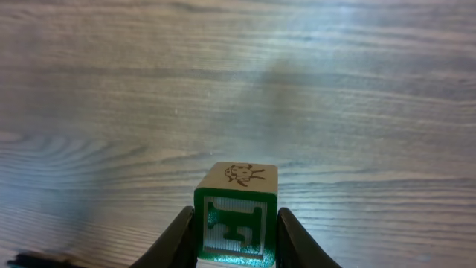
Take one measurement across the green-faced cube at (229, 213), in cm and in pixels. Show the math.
True size: about 2.9 cm
Edge pixels: (195, 212), (276, 215)
Size in pixels = sqrt((276 - 195)^2 + (215 - 212)^2) = 81 px
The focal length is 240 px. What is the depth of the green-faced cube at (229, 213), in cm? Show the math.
Depth = focal length * true size / size in pixels = 240 * 2.9 / 81 = 8.6 cm
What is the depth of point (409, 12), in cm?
20.4
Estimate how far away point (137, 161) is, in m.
0.30
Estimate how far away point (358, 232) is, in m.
0.26
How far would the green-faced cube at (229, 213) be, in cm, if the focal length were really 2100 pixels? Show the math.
Depth = focal length * true size / size in pixels = 2100 * 2.9 / 81 = 75.2 cm
